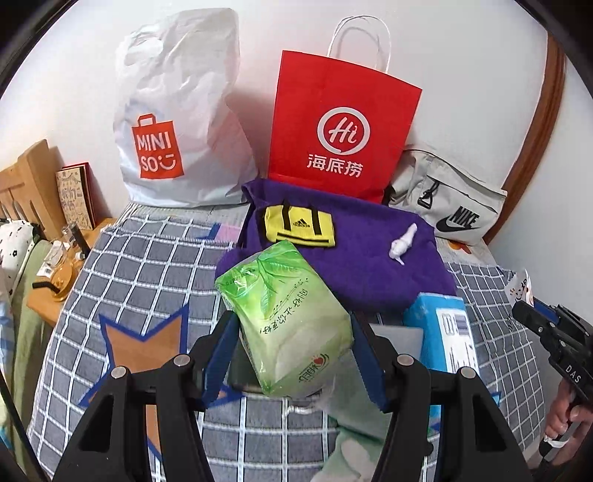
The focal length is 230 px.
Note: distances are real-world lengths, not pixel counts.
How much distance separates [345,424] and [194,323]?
20.2cm

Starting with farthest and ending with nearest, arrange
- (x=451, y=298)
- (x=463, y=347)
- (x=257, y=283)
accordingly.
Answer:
(x=451, y=298) → (x=463, y=347) → (x=257, y=283)

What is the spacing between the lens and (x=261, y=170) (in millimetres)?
480

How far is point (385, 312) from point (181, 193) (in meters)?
0.354

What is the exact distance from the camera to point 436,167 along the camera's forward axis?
14.11 inches

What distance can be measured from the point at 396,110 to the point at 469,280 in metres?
0.361

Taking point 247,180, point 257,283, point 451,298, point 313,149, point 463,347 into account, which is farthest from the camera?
point 247,180

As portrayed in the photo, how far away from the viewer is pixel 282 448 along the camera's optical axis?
16.7 centimetres

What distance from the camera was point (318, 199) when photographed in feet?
1.314

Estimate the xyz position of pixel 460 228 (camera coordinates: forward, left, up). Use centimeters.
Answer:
(41.0, -37.9, 6.7)

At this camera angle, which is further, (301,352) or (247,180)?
(247,180)

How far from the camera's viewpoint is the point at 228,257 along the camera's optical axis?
266 millimetres

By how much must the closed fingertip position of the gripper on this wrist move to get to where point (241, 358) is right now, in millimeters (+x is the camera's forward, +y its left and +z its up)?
(41, 42, -48)

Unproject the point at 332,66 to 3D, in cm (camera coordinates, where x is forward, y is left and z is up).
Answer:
(23.9, -5.7, 27.5)

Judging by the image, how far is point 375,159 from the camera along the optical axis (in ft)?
1.147

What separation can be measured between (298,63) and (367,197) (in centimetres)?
27.2

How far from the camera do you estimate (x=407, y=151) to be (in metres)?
0.378

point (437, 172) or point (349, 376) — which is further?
point (437, 172)

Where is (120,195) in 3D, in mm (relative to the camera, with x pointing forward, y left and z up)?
(515, 510, 183)

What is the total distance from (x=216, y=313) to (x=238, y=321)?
0.152 m

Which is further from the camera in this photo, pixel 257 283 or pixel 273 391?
pixel 257 283

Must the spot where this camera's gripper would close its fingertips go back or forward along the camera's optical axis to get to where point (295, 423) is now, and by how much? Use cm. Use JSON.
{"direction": "forward", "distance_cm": 5.6}

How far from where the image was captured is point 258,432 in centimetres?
17.5

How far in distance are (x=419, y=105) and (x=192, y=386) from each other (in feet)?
1.864

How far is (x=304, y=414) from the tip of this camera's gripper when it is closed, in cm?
14.3

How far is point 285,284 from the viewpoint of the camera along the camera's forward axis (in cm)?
11.8

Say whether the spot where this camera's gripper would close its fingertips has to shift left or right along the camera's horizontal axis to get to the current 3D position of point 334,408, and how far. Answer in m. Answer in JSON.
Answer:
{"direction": "right", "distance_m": 0.043}
